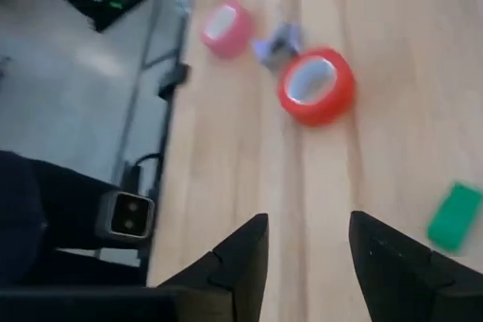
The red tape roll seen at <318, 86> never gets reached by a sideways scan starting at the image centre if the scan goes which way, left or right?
left
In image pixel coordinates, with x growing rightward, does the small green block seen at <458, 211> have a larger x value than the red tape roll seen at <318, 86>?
yes
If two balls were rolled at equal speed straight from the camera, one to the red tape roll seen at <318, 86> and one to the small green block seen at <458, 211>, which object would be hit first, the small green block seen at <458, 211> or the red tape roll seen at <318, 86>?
the small green block
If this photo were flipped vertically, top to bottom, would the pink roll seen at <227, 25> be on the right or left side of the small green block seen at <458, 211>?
left
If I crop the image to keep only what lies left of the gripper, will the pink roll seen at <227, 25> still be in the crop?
yes
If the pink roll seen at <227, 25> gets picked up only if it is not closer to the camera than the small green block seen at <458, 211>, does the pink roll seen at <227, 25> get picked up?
yes
